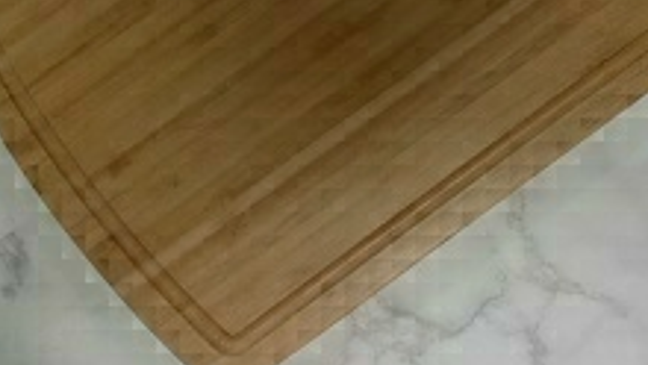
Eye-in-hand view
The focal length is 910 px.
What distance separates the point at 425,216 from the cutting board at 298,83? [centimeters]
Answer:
9.2
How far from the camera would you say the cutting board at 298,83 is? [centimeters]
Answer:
45.8
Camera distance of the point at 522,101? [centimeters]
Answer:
44.9
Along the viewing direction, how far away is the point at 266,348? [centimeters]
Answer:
45.0
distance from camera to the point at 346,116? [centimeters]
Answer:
45.5
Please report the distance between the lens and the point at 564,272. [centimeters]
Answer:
45.4
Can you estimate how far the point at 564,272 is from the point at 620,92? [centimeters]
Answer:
9.4
